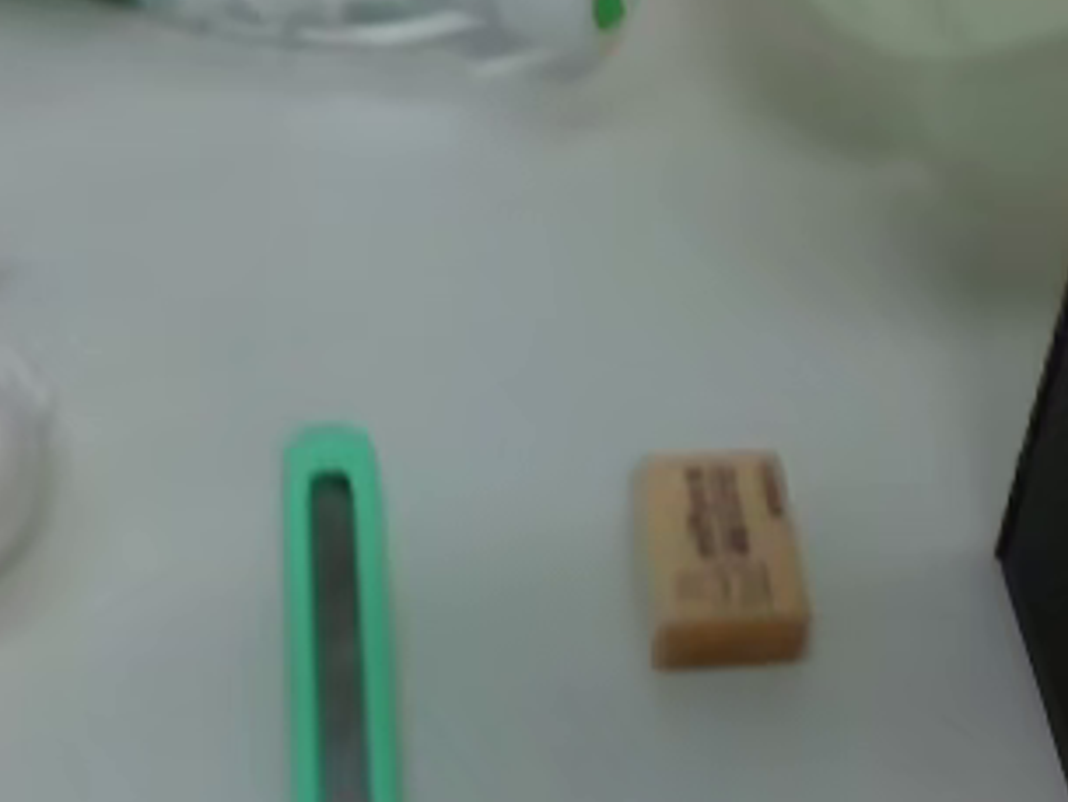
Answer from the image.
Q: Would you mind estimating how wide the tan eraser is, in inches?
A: approx. 0.9 in
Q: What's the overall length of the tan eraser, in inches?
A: approx. 1.3 in
